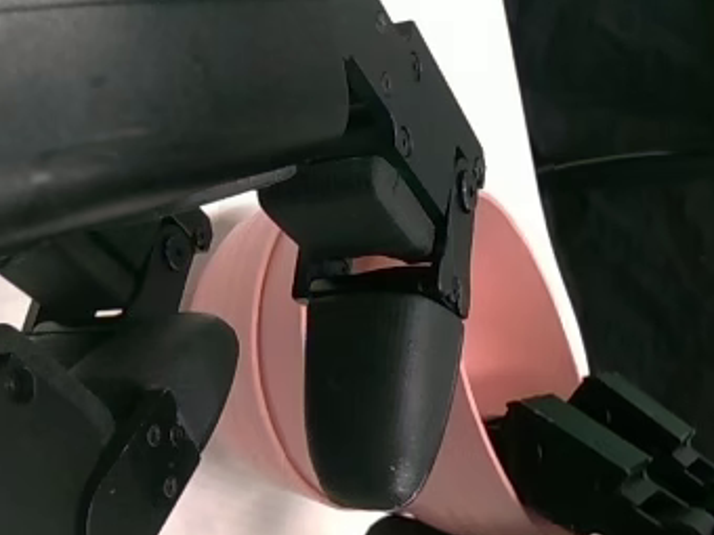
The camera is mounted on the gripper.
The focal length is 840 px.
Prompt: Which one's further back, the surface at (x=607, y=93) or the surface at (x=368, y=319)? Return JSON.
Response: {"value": "surface at (x=607, y=93)"}

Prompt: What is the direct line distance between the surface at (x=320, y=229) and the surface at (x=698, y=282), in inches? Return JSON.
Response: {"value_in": 32.1}

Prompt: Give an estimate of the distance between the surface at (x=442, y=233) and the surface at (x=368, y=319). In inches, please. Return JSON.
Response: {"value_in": 0.7}

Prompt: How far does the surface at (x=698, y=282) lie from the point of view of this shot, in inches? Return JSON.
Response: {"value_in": 33.9}

